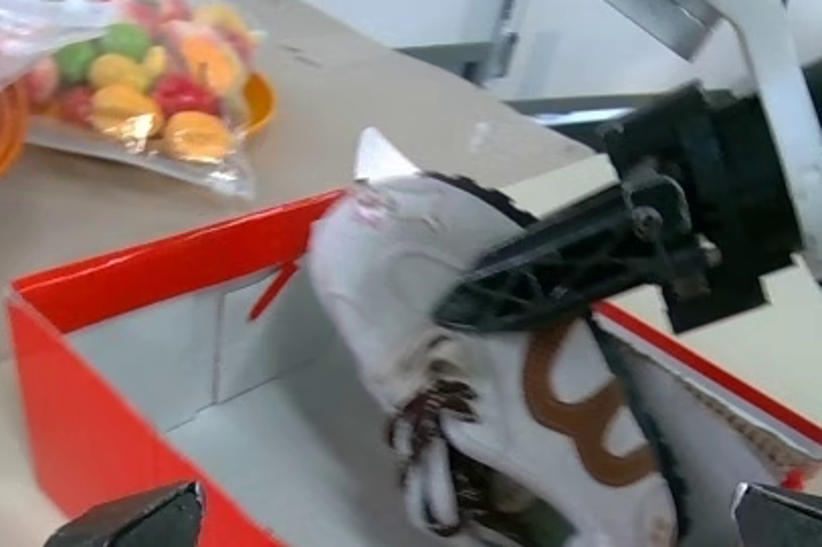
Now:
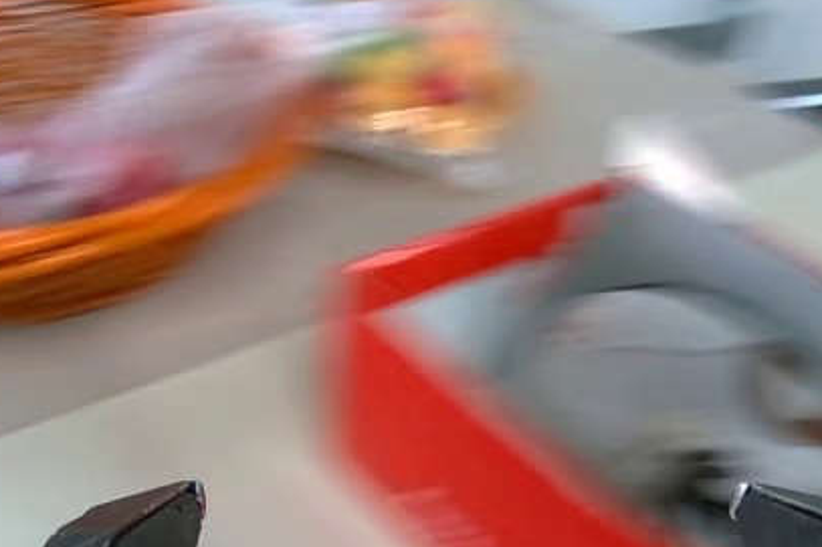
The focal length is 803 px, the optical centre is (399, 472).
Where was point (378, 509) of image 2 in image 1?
hidden
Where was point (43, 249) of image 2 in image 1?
out of view
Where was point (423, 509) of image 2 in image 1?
hidden
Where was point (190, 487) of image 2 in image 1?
on the gripper
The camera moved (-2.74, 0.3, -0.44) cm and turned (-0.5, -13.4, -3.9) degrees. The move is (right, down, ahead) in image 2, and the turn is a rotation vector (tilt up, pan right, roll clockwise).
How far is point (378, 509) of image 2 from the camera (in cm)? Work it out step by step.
Match in image 1: hidden, so can't triangulate
Depth by eye ~ 26.1 cm
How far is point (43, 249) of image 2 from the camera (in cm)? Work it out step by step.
Match in image 1: out of view, so can't triangulate
Depth by eye ~ 26.6 cm
